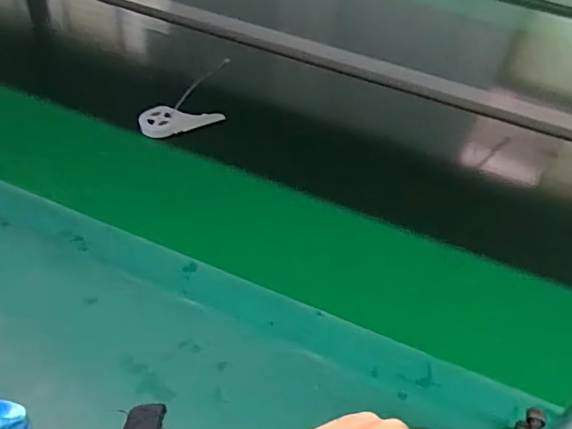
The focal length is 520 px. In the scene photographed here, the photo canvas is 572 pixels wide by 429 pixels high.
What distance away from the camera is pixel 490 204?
1241 millimetres

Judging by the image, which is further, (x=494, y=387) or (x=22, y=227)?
(x=22, y=227)

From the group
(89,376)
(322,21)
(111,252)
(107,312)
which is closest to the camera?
(89,376)

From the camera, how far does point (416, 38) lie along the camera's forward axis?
1.398 m

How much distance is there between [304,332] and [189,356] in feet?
0.299

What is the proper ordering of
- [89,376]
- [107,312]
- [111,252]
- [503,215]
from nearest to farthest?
1. [89,376]
2. [107,312]
3. [111,252]
4. [503,215]

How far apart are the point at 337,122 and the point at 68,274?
935mm

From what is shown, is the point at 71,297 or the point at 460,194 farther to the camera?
the point at 460,194

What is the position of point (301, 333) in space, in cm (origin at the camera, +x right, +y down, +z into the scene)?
(1.2, 9.4, 41.2)

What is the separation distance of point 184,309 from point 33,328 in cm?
11.3

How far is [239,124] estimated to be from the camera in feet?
4.184

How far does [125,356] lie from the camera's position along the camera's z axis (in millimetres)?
389

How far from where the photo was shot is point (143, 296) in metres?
0.424

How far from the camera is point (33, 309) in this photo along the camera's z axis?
41.1 cm

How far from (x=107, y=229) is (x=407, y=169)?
940 millimetres

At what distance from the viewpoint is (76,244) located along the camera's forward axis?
46.0 cm

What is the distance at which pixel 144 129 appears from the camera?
58.9 centimetres

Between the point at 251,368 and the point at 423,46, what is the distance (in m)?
1.292

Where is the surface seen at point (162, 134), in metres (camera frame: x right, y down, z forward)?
(-0.139, -0.090, 0.590)

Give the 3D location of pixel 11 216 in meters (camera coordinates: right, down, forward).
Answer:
(-0.250, 0.002, 0.475)

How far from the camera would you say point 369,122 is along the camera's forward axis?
123.9 cm

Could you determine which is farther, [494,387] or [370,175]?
[370,175]

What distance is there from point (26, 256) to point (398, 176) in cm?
98.8
